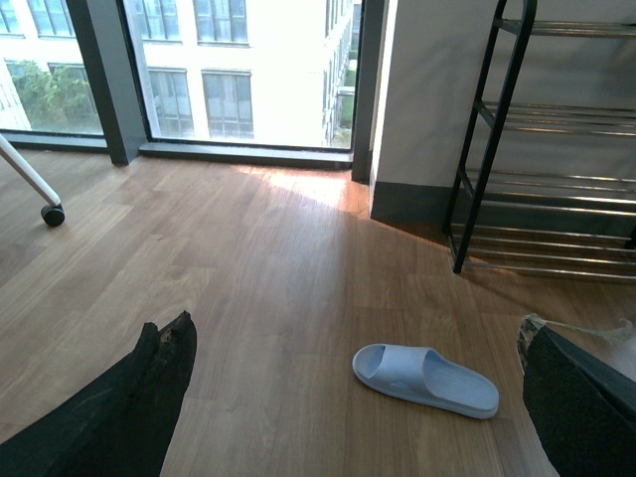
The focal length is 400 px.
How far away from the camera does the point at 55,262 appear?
3.160 feet

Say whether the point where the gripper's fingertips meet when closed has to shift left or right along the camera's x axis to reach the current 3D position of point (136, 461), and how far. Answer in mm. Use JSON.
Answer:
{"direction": "left", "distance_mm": 43}

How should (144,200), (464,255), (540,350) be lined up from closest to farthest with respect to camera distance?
(540,350) < (464,255) < (144,200)

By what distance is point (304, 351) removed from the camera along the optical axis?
74.4 cm

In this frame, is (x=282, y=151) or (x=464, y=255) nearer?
(x=464, y=255)

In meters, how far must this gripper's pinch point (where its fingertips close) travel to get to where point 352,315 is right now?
0.732

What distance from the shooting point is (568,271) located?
0.935 meters

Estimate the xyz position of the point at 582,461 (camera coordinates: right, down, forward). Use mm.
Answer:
(52, 43, 77)

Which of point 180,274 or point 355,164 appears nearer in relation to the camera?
point 180,274

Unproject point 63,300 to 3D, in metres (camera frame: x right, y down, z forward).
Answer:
(-0.553, 0.123, 0.854)

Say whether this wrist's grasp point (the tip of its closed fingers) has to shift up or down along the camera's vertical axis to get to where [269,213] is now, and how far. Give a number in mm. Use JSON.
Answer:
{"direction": "up", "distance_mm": 113}

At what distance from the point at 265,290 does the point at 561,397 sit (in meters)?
0.821

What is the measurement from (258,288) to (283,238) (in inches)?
8.20

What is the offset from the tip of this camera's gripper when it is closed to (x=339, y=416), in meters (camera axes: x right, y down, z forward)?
(0.026, 0.257, 0.535)

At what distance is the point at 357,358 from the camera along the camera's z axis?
709 millimetres

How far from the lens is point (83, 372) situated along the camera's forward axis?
2.313 feet

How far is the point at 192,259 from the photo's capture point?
977 millimetres

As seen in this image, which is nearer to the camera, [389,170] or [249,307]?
[249,307]

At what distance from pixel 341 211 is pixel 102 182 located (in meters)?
0.825

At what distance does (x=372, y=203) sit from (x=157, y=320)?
0.660 meters

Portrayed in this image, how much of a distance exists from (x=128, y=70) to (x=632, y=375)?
166.7cm

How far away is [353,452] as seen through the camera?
591 millimetres

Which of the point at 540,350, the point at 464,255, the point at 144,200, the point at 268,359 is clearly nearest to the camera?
the point at 540,350

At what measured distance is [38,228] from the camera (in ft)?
3.591

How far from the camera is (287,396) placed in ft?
2.189

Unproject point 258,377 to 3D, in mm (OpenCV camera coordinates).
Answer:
(-103, 234, 696)

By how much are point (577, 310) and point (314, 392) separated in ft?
1.959
